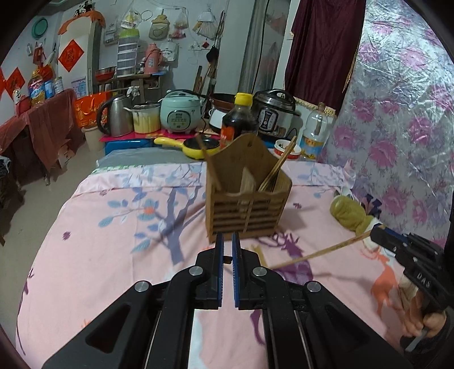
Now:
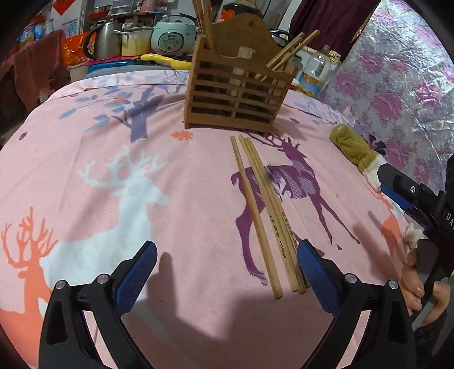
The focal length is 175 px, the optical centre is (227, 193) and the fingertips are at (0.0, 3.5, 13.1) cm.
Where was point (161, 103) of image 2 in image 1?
[186, 216]
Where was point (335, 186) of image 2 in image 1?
[328, 268]
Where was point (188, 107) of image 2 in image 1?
[210, 229]
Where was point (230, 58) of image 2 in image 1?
[236, 195]
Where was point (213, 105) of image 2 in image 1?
[229, 227]
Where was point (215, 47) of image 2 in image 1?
[222, 182]
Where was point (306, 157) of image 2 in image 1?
[303, 251]
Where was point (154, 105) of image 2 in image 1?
[181, 220]
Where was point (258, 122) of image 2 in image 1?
[264, 229]
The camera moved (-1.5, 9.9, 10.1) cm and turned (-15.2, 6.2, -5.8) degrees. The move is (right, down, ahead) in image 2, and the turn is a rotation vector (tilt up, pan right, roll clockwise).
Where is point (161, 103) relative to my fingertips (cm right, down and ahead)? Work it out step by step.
In image 1: (186, 216)
Lens distortion: too large to triangulate
Depth by eye ~ 25.9 cm
Right of the camera ~ -11.6 cm
Down from the camera ~ -15.6 cm
From the fingertips = (right, down, depth) - fingertips = (-11.6, -15.6, 25.9) - (0.0, 3.5, 13.1) = (-11.6, -19.1, 12.8) cm
Would closing now pinch that exact spot? no
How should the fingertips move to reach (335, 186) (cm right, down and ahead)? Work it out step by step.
In image 1: (328, 268)
Lens distortion: too large to triangulate
Depth by eye ~ 24.4 cm
Right of the camera ~ 17.5 cm
Down from the camera ~ -1.0 cm
From the fingertips = (right, down, depth) - fingertips = (17.5, -1.0, 24.4) - (0.0, 3.5, 13.1) = (17.5, -4.5, 11.3) cm
Would closing now pinch that exact spot? no
